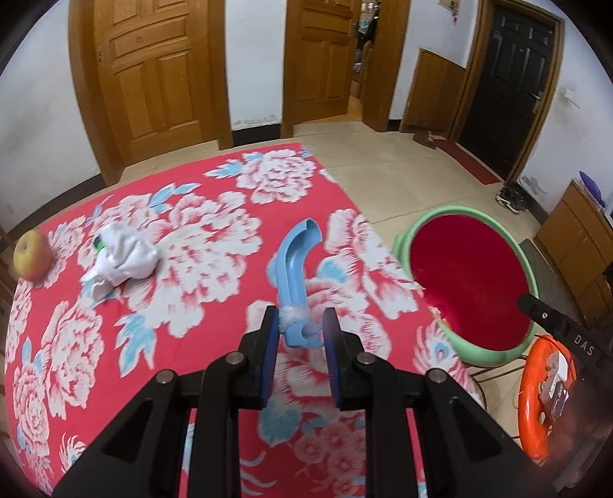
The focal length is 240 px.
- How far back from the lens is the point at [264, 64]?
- roughly 108.7 cm
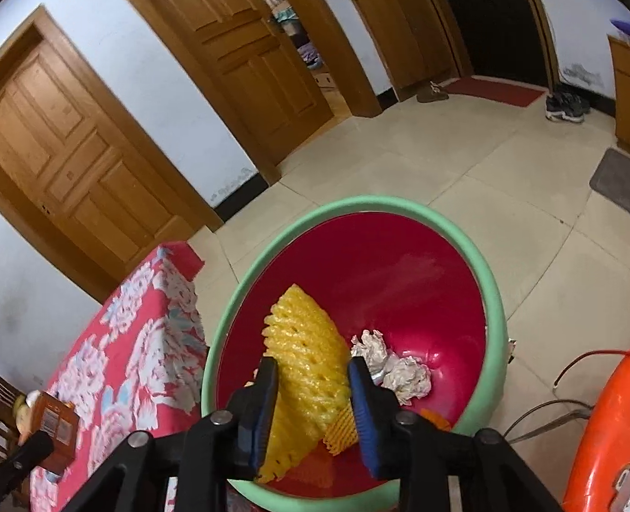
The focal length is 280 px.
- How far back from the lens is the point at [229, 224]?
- roughly 164.6 cm
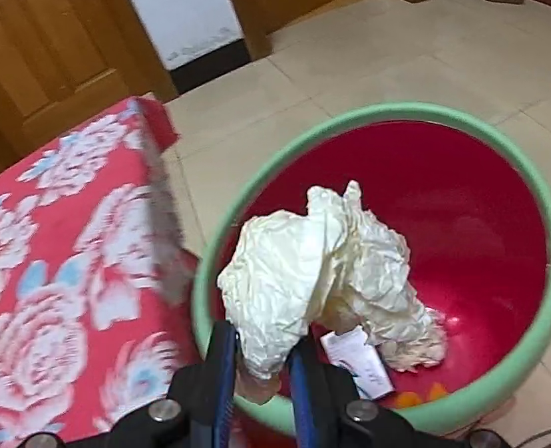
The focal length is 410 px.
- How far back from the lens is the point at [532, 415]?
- roughly 54.3 cm
